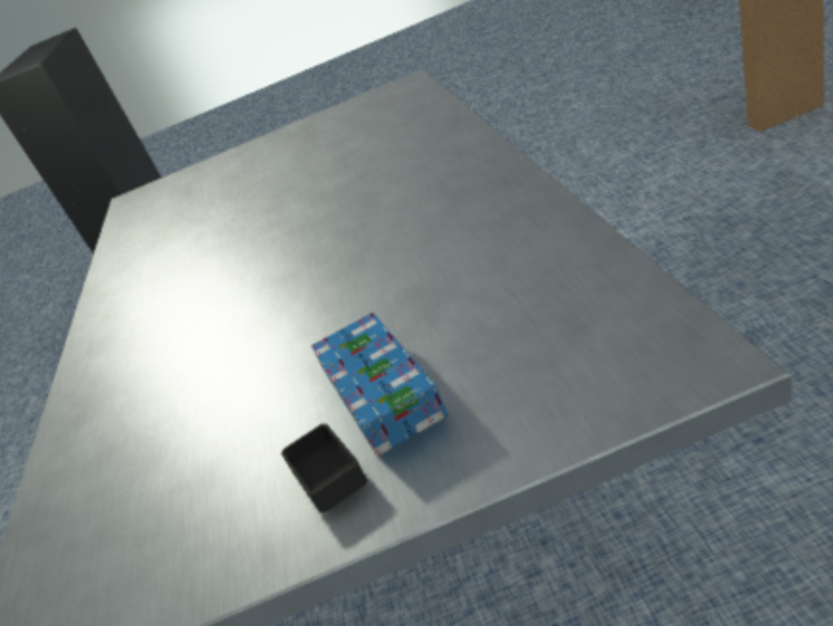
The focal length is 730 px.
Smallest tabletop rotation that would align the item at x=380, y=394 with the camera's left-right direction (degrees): 65°
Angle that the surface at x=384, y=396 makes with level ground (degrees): 0°
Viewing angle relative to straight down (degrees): 58°
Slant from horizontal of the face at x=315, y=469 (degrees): 0°
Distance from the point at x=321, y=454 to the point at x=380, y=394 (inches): 3 in
